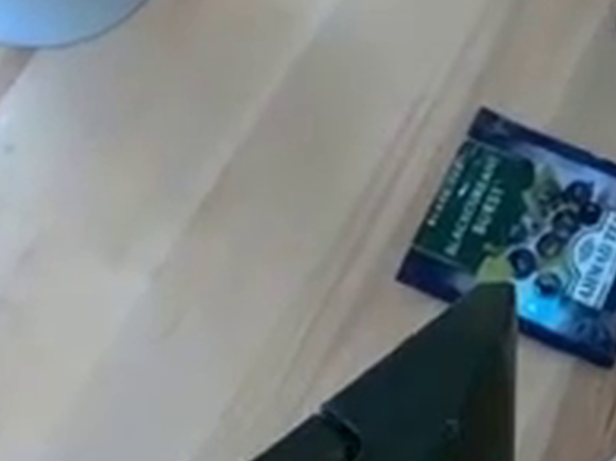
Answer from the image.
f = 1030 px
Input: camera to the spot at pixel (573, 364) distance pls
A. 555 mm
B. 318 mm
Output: B. 318 mm
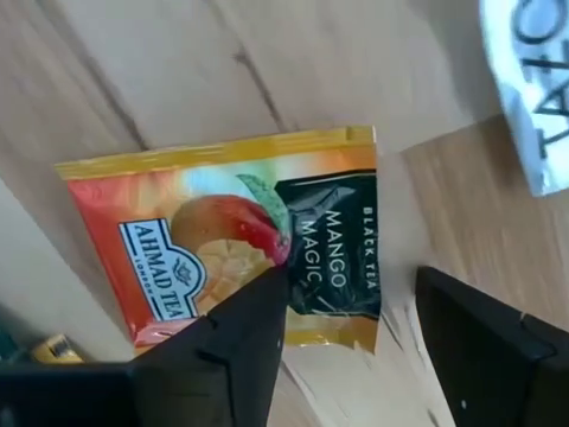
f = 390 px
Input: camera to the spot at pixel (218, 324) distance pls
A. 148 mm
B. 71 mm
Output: B. 71 mm
